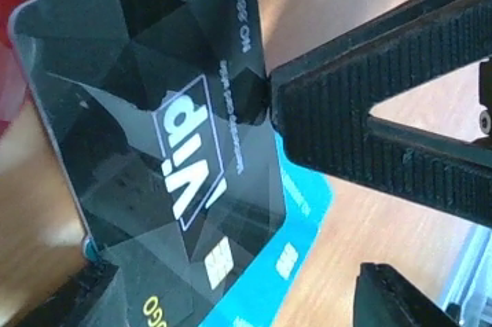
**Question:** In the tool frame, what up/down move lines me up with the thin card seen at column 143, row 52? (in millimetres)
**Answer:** 40 millimetres up

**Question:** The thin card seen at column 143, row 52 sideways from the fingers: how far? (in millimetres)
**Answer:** 16 millimetres left

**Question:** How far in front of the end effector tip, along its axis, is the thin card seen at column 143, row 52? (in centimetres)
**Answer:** 1.3 centimetres

